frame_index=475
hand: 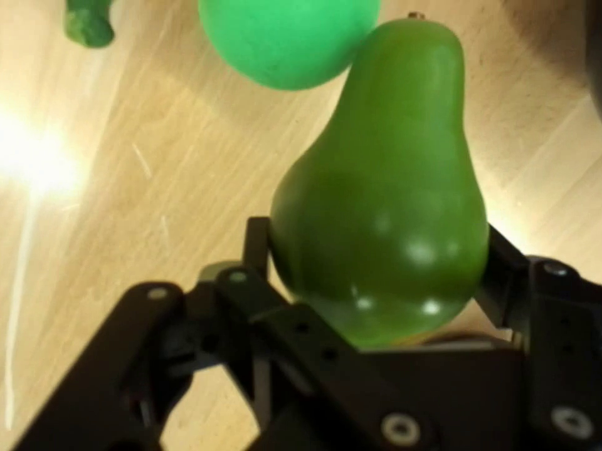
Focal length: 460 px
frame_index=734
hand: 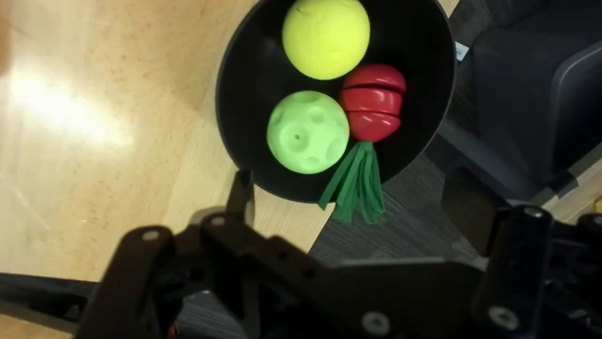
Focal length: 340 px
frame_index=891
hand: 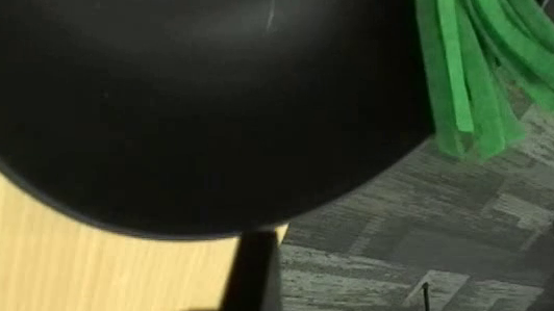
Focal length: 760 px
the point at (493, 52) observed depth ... 22.6 cm.
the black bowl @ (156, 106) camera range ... 22.4 cm.
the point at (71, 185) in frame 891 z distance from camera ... 17.8 cm.
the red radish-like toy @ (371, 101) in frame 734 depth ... 25.8 cm.
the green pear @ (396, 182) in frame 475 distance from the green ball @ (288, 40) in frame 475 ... 5.4 cm.
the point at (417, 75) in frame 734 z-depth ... 27.5 cm.
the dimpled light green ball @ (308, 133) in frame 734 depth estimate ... 24.2 cm.
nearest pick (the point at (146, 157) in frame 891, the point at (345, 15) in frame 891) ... The point at (146, 157) in frame 891.
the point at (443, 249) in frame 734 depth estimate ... 189.0 cm.
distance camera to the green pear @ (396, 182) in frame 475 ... 12.4 cm.
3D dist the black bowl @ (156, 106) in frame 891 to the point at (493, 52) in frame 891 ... 9.9 cm.
